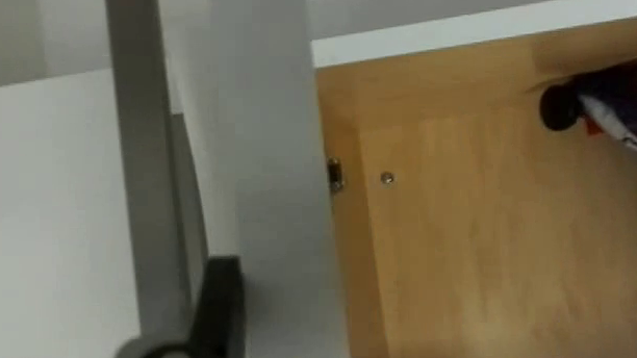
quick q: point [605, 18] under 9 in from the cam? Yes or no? no
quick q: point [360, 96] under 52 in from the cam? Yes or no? yes
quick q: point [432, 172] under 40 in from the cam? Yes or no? yes
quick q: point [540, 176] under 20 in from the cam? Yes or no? no
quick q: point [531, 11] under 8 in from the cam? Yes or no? no
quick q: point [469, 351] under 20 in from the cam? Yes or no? no
